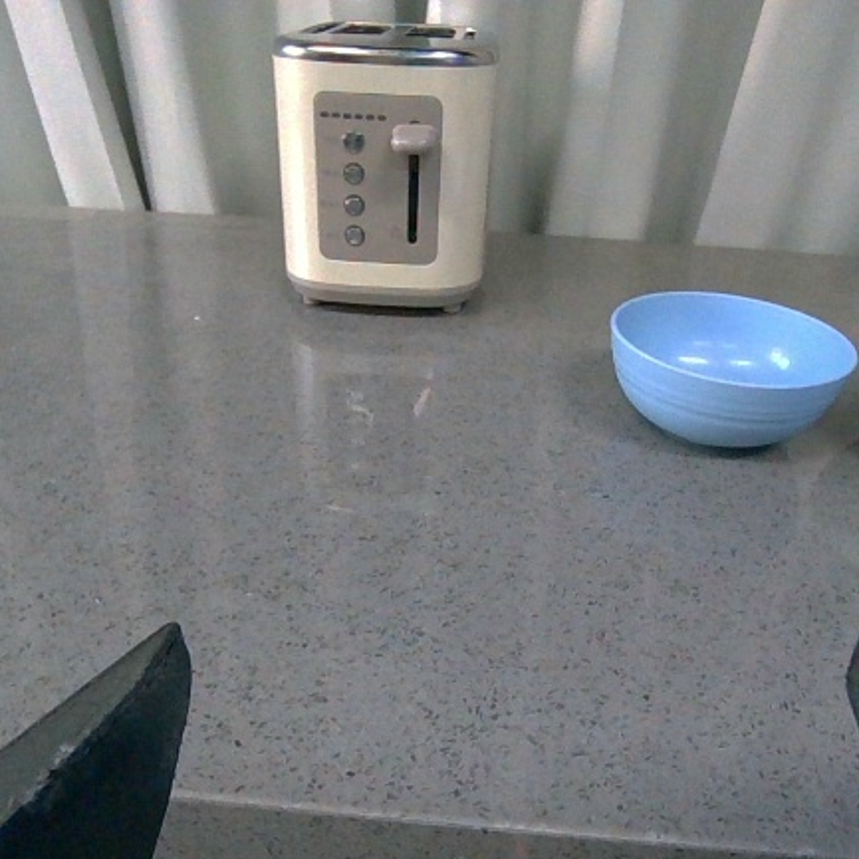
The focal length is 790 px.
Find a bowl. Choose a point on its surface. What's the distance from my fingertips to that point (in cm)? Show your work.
Where the fingertips would meet: at (507, 654), depth ≈ 10.2 cm
Bowl: at (744, 346), depth ≈ 48.6 cm
Forward = object depth - fingertip depth = 48.6 - 10.2 = 38.4 cm
Right of the fingertips ≈ 18.0 cm
Down from the fingertips ≈ -10.9 cm
Total distance = √(forward² + right² + down²) = √(38.4² + 18.0² + (-10.9)²) = 43.8 cm
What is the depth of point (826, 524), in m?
0.381
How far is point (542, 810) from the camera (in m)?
0.243
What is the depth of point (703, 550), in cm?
36.0
